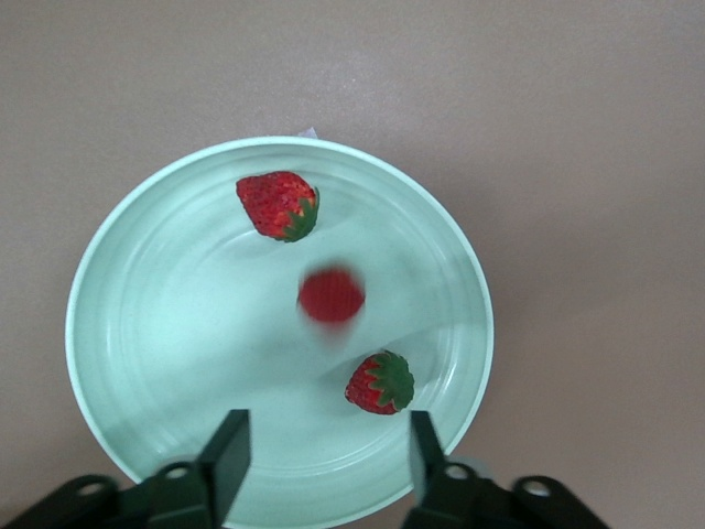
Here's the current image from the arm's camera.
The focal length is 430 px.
camera-to-point (563, 177) distance: 224 millimetres
lens-to-plate located at (122, 276) distance: 193 millimetres
depth order point (613, 352) vs point (368, 56) - farther: Point (613, 352)
